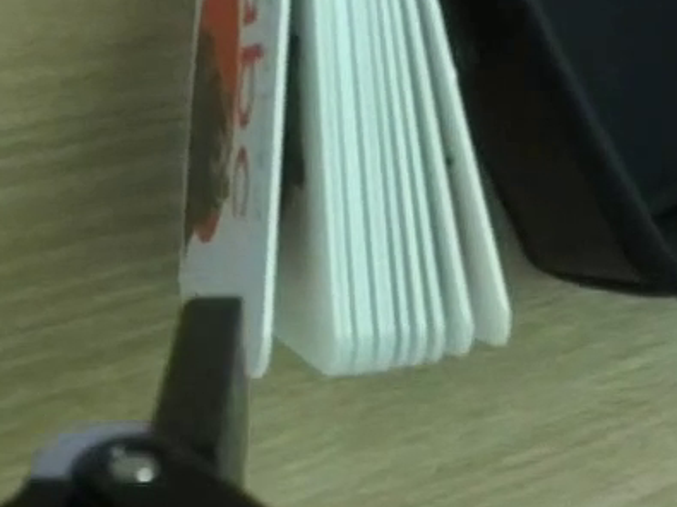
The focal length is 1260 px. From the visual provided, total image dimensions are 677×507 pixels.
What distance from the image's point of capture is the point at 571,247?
26.1 cm

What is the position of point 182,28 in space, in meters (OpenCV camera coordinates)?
(-0.034, -0.049, 0.270)

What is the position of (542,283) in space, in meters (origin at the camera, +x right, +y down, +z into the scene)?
(0.048, 0.007, 0.293)

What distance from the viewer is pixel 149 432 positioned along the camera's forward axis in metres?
0.124

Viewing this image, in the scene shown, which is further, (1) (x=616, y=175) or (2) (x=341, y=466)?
(2) (x=341, y=466)

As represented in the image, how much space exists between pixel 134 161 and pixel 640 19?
4.71 inches

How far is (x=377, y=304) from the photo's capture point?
186mm

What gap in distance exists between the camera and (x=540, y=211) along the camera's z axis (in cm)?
26.6

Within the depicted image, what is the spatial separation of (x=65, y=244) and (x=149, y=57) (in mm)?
44

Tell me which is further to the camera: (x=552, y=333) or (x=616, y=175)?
(x=552, y=333)

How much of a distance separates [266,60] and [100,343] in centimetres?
10.3

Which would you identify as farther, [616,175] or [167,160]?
[167,160]

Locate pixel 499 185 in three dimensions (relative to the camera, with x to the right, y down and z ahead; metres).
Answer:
(0.036, -0.015, 0.279)

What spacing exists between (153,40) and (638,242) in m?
0.111

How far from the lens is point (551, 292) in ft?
0.966

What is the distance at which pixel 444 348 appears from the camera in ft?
0.635

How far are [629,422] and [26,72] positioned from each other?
0.527 feet

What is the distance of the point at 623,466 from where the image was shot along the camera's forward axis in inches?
11.88

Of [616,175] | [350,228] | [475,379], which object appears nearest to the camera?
[350,228]

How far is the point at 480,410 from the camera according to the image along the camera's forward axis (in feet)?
0.959

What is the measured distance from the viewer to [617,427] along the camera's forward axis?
301mm

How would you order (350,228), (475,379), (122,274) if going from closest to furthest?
1. (350,228)
2. (122,274)
3. (475,379)
